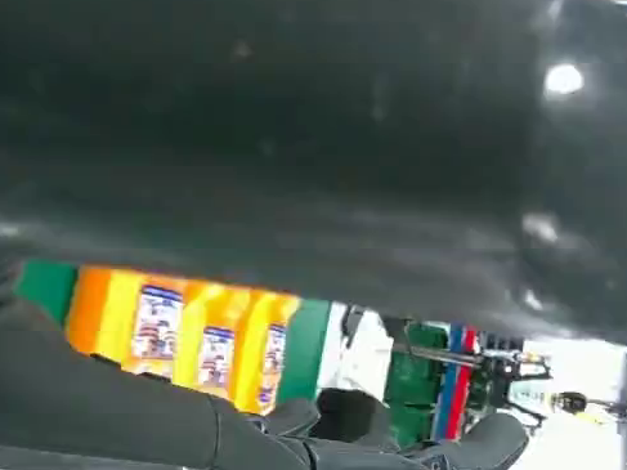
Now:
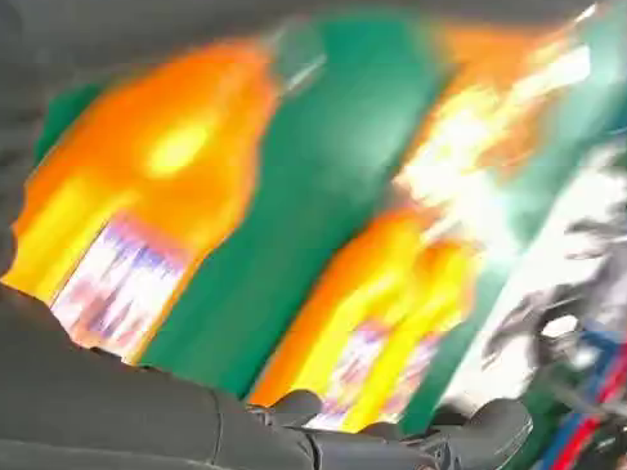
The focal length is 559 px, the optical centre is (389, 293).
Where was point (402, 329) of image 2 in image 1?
[248, 323]
